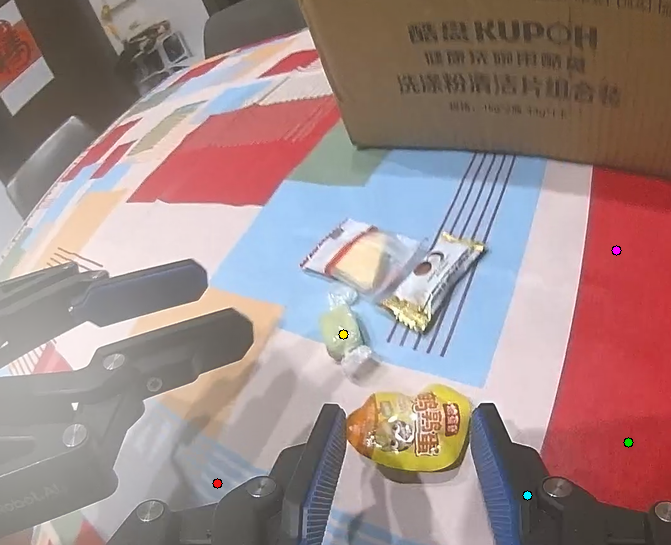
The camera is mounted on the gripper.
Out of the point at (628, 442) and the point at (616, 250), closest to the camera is the point at (628, 442).
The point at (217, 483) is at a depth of 16.1 centimetres.
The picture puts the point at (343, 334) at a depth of 17.5 centimetres.
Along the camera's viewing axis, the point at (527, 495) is 6.5 centimetres out.
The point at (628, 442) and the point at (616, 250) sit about 10.0 centimetres from each other.
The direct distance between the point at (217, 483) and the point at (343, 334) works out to 9.6 centimetres.
